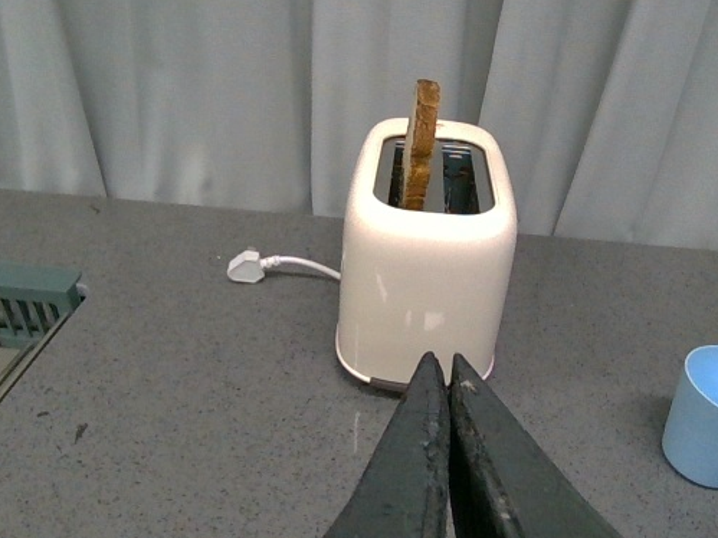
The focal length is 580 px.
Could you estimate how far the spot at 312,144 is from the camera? 68.7 centimeters
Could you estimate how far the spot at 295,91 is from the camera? 66.4 centimeters
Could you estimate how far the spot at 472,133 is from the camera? 52.5 centimeters
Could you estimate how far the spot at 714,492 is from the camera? 40.5 centimeters
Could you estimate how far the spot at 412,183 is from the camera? 40.1 centimeters
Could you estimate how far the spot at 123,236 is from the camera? 68.6 centimeters
